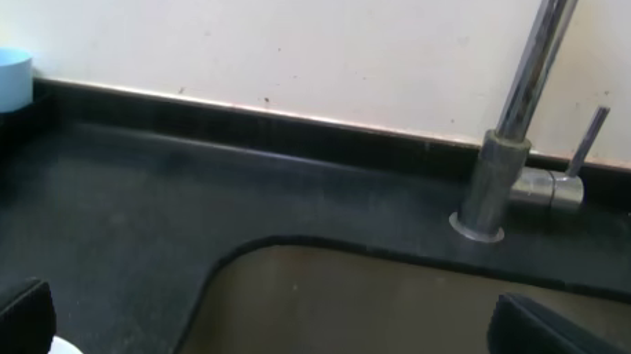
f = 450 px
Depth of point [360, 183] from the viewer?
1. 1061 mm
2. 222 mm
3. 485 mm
3

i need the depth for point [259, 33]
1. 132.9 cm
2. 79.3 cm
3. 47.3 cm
3

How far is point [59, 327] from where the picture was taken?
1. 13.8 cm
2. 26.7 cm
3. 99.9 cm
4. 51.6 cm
2

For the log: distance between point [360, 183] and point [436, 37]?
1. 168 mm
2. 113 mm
1

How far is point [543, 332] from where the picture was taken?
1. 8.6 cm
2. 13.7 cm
1

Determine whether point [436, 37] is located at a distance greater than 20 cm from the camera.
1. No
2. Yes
2

